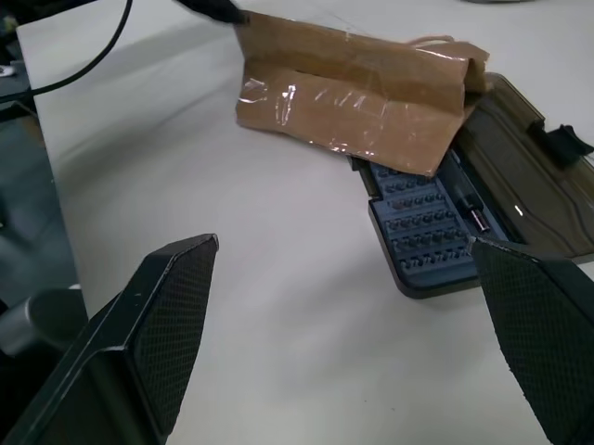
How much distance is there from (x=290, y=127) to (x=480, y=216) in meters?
0.17

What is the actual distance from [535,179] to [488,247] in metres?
0.23

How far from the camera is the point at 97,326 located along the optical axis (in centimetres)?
6.0

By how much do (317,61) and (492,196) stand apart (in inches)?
6.97

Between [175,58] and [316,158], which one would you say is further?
[175,58]

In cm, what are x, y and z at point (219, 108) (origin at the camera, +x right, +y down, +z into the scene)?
(-7.6, -11.7, 37.8)

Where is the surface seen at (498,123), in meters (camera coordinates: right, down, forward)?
(0.179, -0.085, 0.316)

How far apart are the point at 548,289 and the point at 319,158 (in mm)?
263

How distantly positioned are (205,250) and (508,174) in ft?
0.88

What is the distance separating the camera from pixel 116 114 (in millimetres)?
394

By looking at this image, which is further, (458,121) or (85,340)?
(458,121)

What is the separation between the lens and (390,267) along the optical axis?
0.25m

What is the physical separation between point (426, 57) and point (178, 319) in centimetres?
25.5

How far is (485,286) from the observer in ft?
0.31

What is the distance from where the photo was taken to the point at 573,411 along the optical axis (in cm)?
6.4

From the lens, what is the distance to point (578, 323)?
0.06 metres

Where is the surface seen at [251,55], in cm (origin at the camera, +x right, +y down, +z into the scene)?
(-3.8, -15.7, 34.3)

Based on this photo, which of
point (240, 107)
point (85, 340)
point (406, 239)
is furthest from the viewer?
point (240, 107)

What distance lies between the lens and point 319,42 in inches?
11.58

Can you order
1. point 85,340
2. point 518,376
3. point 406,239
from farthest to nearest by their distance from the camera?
1. point 406,239
2. point 518,376
3. point 85,340

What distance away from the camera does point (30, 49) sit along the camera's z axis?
1.740 ft

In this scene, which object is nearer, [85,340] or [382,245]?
[85,340]

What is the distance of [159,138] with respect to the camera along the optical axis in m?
0.36
